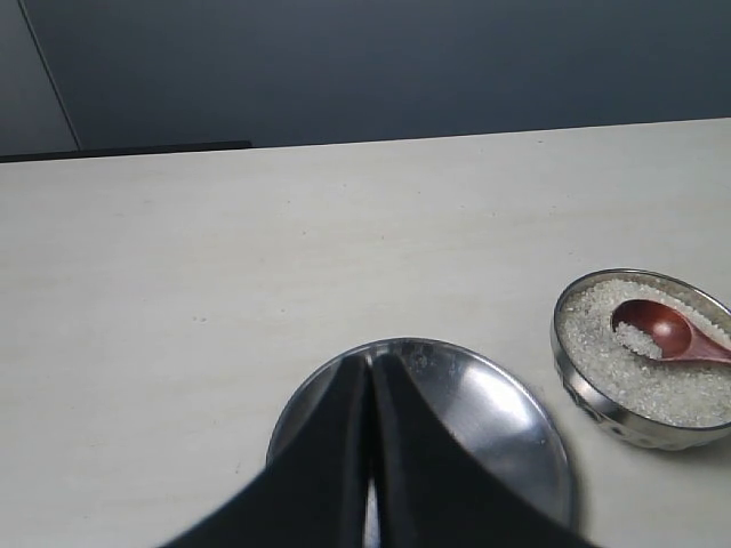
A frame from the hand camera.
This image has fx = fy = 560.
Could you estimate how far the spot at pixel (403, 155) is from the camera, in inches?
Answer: It's about 26.4 inches away.
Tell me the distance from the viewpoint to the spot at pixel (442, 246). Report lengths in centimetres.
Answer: Somewhere near 55.4 centimetres.
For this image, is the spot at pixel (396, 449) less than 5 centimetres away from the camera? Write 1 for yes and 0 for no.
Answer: 0
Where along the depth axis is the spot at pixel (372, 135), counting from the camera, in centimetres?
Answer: Around 98.4 centimetres.
